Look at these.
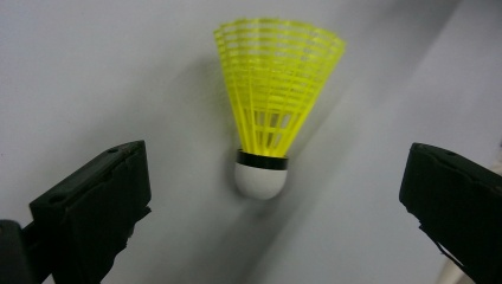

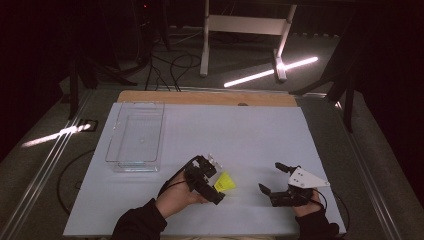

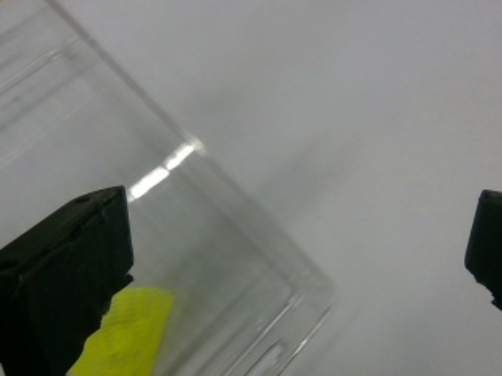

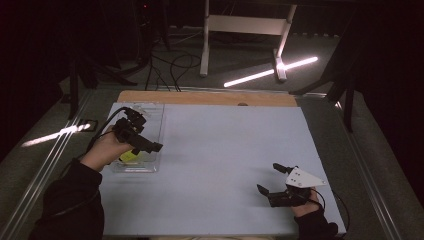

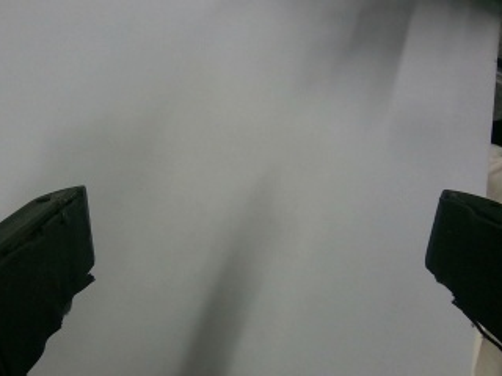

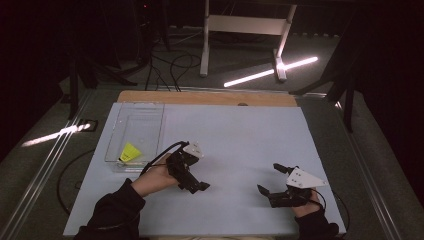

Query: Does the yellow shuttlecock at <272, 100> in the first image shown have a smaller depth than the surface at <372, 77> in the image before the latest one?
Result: yep
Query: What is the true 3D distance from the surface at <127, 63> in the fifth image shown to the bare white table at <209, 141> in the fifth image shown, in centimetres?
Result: 7.3
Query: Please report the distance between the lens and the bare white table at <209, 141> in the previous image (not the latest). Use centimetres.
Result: 20.1
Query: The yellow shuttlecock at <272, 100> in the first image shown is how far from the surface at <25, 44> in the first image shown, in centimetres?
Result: 14.2
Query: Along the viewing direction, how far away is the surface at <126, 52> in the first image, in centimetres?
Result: 15.0
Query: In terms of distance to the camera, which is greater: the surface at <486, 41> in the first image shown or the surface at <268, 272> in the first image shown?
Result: surface at <486, 41> in the first image shown
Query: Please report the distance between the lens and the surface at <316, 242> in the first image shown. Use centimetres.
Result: 14.8
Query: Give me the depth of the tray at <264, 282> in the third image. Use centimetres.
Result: 22.6
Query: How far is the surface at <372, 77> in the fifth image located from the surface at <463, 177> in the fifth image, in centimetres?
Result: 9.0
